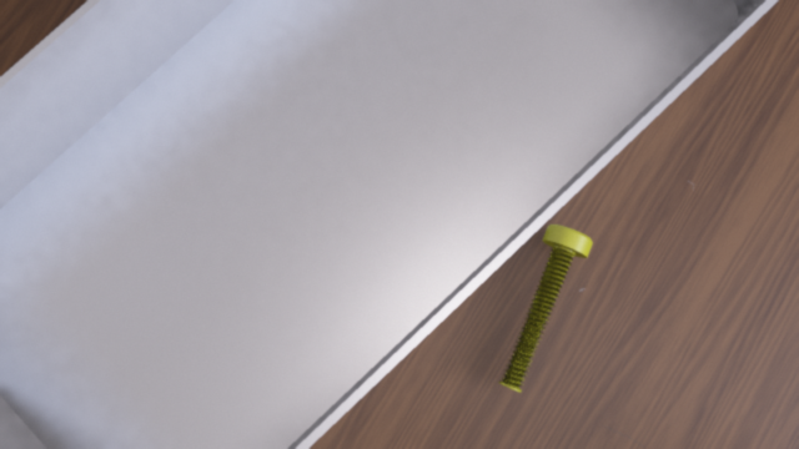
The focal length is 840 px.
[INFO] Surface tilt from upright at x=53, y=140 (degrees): 0
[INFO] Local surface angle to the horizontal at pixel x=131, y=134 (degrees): 0
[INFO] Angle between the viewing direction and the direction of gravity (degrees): 6
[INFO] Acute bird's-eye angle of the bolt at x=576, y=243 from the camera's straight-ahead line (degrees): 22
